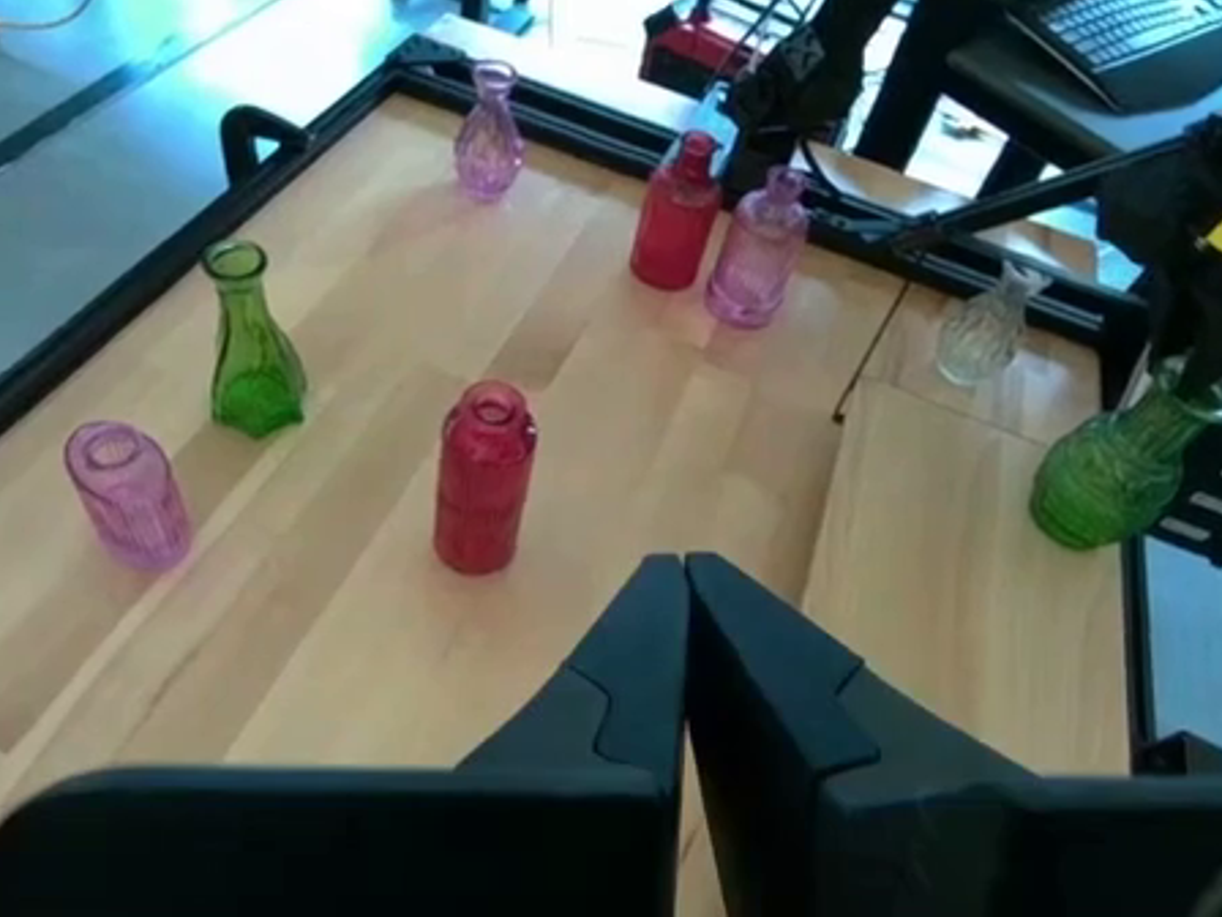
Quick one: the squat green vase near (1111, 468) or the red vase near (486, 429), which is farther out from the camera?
The squat green vase.
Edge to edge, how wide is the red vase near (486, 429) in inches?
1.9 inches.
